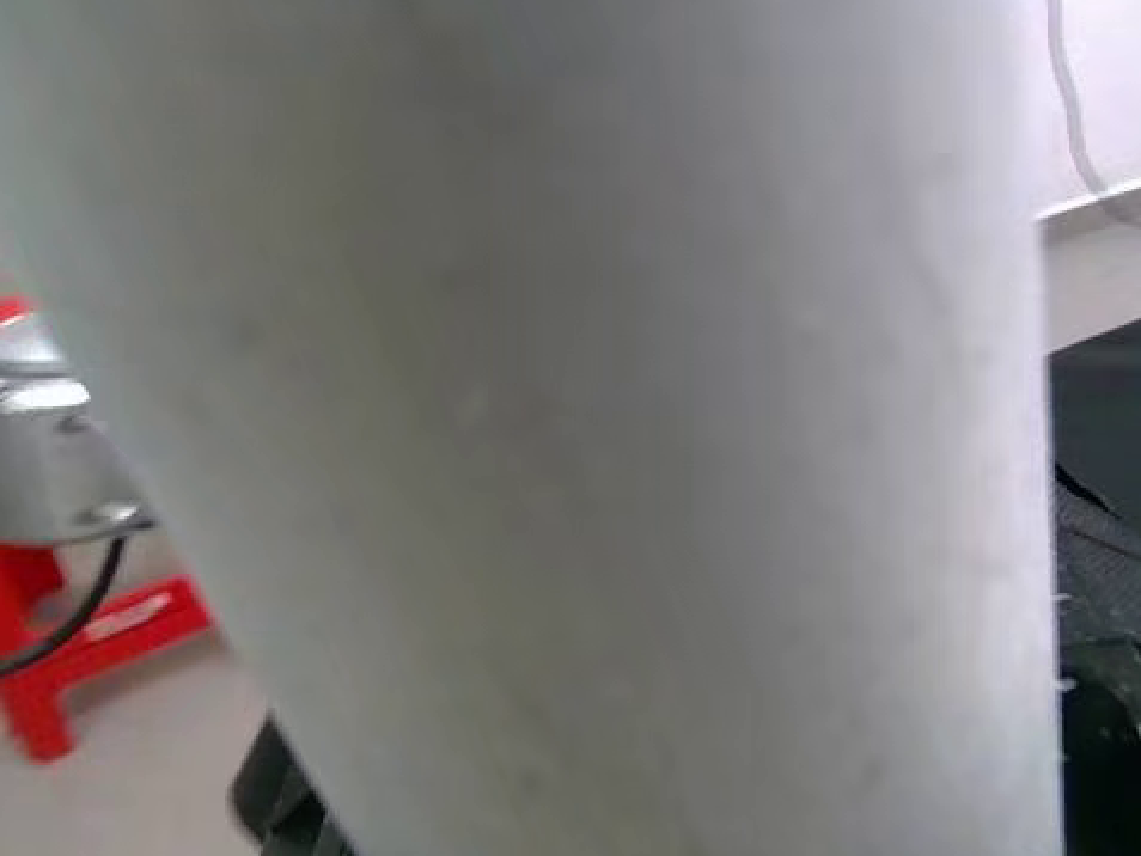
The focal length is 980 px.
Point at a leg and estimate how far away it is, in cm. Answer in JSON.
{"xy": [580, 319], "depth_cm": 4.6}
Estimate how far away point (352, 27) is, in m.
0.04
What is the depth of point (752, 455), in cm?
5.0
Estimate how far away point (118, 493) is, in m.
0.29
